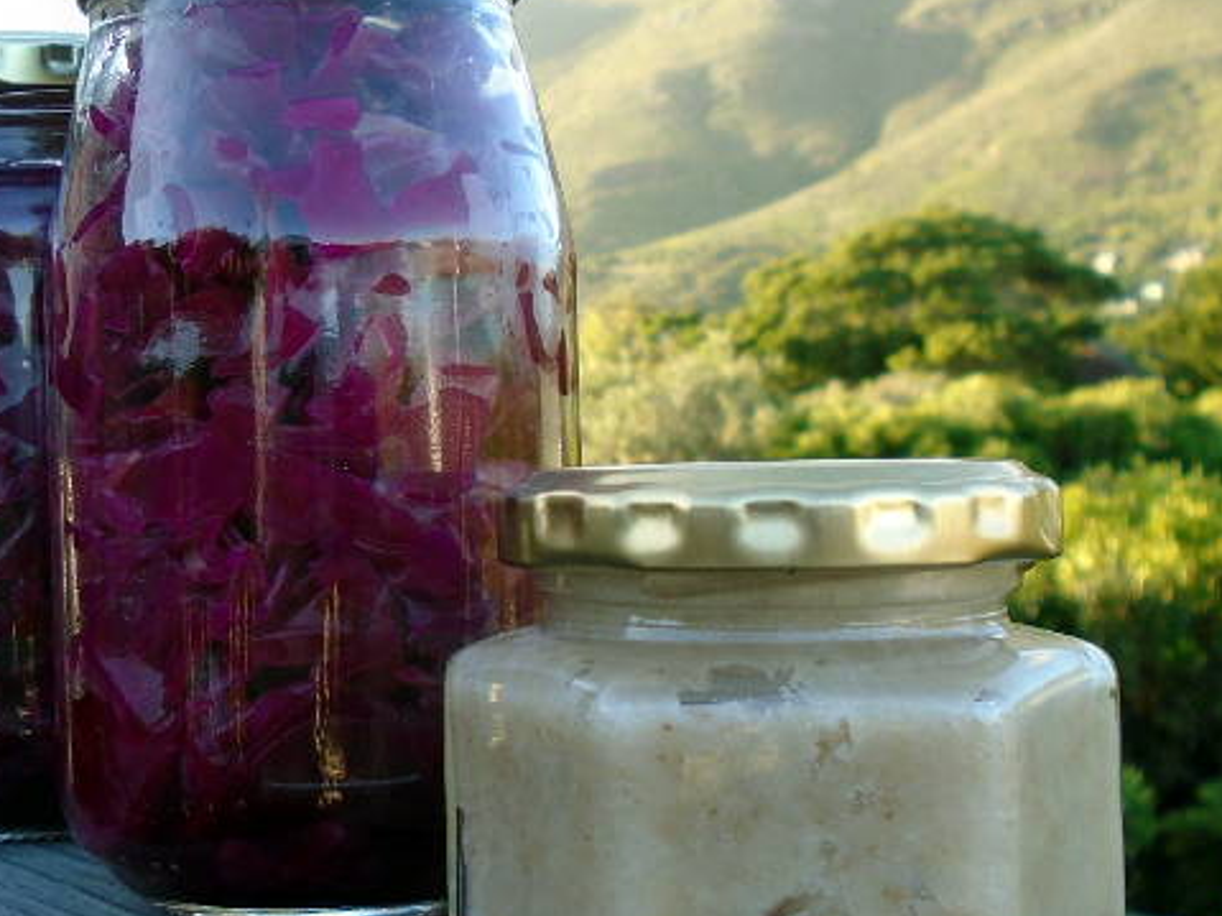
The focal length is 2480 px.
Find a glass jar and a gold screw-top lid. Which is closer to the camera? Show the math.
Glass jar: at (297, 361), depth ~ 32.4 cm
Gold screw-top lid: at (787, 514), depth ~ 27.9 cm
Compare the depths: 27.9 < 32.4
Closer to the camera: gold screw-top lid
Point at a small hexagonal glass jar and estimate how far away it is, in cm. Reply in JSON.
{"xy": [789, 784], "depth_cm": 27.4}
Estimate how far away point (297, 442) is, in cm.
32.4
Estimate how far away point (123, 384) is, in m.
0.332
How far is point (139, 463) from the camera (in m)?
0.331
